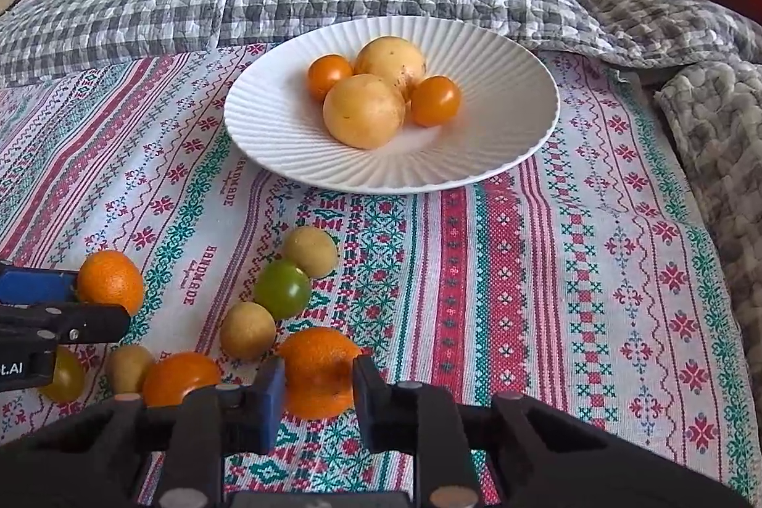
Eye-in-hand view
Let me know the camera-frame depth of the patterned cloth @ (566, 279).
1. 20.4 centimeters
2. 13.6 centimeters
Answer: 1
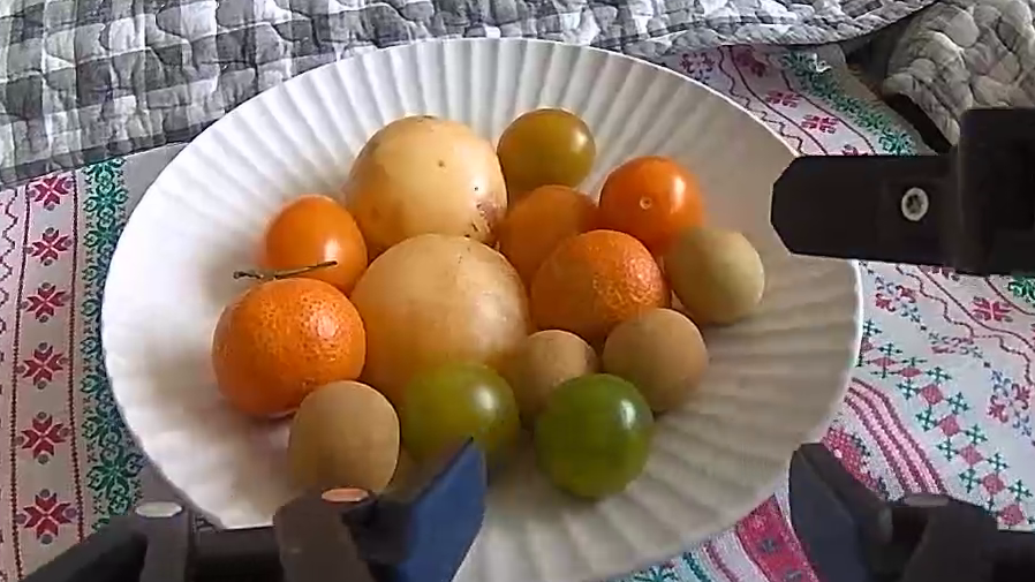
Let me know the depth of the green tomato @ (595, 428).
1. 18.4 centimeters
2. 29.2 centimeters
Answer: 1
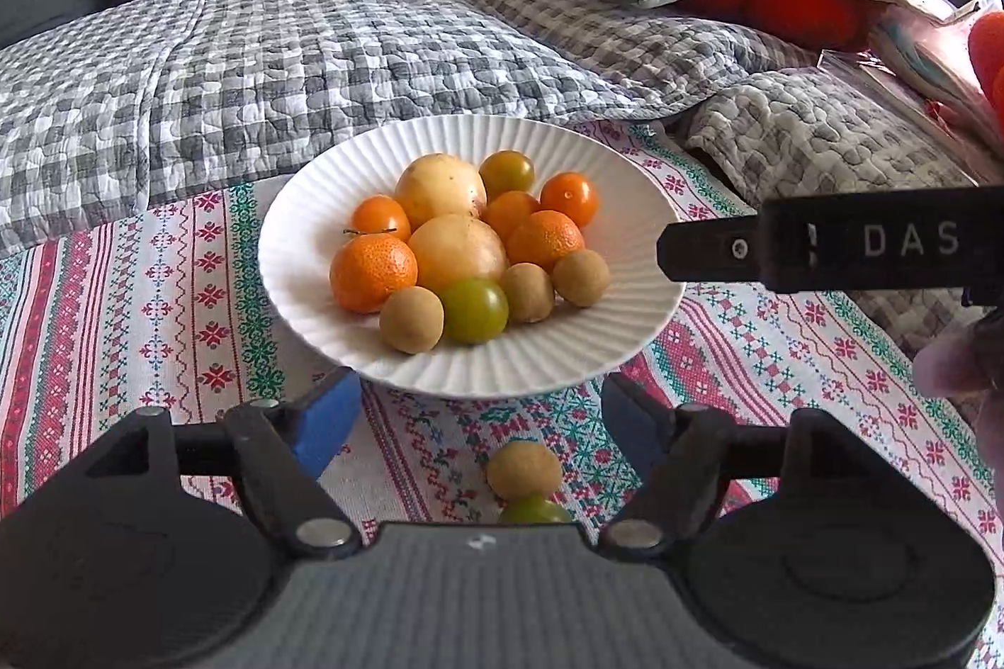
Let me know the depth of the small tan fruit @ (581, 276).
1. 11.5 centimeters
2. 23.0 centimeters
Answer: 2
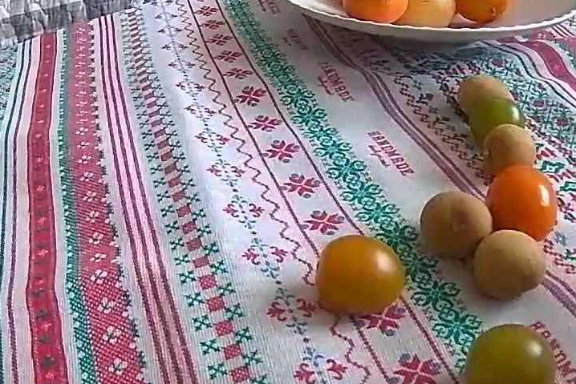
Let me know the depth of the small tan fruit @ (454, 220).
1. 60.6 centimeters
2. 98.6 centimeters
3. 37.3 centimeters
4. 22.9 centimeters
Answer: 4
